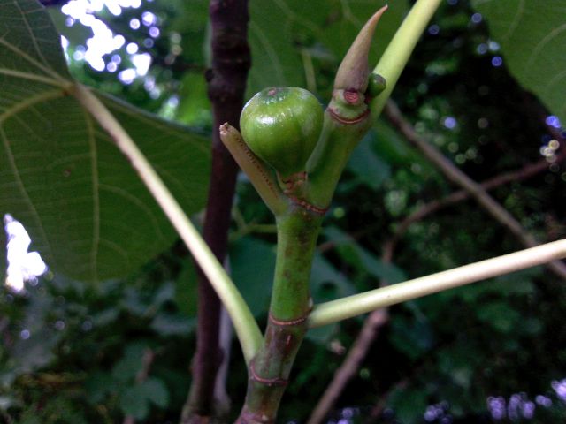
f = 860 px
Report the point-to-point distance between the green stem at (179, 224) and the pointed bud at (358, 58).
roughly 88 mm
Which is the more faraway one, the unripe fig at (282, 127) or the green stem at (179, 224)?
the green stem
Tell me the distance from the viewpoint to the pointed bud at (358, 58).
roughly 205 mm
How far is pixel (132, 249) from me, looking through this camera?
roughly 376 mm
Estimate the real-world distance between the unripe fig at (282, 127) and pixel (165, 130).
roughly 160 mm
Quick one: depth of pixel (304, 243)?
roughly 215 mm
